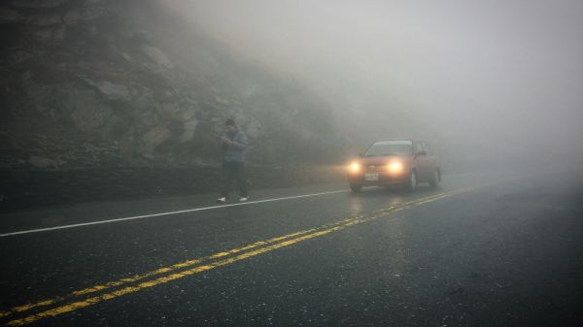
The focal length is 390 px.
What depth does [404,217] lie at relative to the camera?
6941mm

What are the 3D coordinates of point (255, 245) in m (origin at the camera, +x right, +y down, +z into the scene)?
(-0.45, 1.03, 4.80)

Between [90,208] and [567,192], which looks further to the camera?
[567,192]

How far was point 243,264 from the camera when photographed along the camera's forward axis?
402 cm

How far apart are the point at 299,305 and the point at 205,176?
9.60 metres

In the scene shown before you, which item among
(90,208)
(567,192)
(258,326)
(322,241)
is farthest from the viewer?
(567,192)

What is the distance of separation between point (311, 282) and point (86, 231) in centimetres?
406

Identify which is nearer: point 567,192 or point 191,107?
point 567,192

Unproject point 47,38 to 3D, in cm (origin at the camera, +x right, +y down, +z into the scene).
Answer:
(-934, -479, 1477)

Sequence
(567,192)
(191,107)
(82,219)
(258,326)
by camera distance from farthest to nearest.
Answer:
(191,107), (567,192), (82,219), (258,326)

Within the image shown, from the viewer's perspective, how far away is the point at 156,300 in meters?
3.04

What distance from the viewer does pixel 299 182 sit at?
50.6ft

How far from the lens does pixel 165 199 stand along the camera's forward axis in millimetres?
10227

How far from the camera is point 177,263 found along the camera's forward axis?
4.04 metres

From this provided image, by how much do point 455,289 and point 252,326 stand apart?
1.80m

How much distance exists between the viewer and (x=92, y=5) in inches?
657

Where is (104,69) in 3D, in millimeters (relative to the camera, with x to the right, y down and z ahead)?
(-7289, -3673, 15055)

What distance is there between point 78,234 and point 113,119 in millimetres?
9051

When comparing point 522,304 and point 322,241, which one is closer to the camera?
point 522,304

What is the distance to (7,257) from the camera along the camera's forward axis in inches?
170

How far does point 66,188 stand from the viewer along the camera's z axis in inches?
368

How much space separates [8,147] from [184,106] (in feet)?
22.0

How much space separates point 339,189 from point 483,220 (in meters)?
6.46
